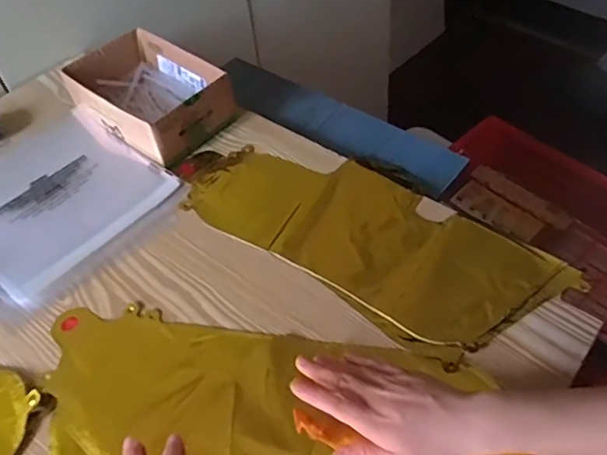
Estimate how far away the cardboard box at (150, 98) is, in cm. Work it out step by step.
Edge pixels: (89, 52), (215, 135)
Physical span ≈ 18.7 cm
Span in the image = √((215 - 89)² + (135 - 52)²) = 151 px
Focal length ≈ 560 px
Depth = focal length × physical span / span in the image = 560 × 18.7 / 151 = 69.4 cm
